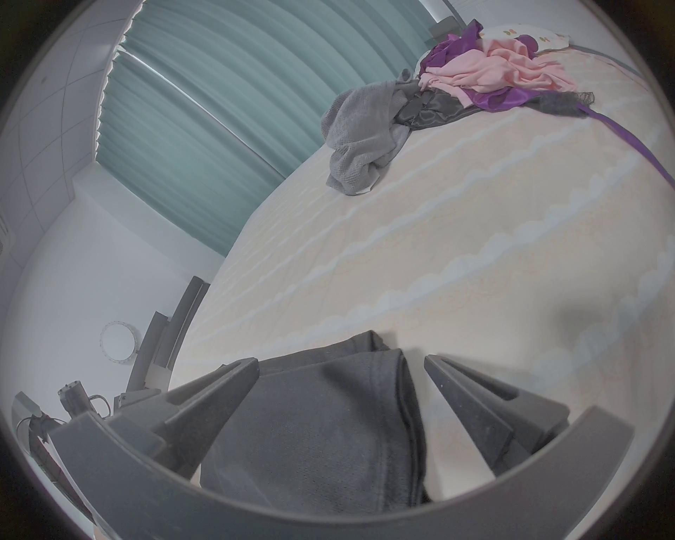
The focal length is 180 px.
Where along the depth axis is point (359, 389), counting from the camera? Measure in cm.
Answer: It's 9.8 cm away.
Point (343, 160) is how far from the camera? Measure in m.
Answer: I'd say 0.229 m.
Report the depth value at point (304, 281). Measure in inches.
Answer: Approximately 9.0 in.
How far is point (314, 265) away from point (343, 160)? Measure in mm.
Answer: I get 150 mm.
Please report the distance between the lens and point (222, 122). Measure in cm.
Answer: Roughly 107.4 cm.
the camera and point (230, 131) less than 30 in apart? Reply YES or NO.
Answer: NO
